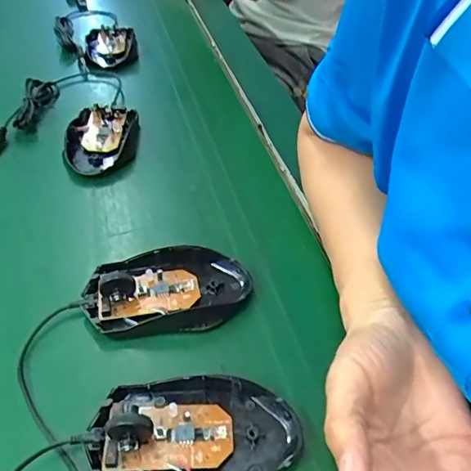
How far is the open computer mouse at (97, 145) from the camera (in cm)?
46.5
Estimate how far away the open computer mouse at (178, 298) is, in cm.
33.4
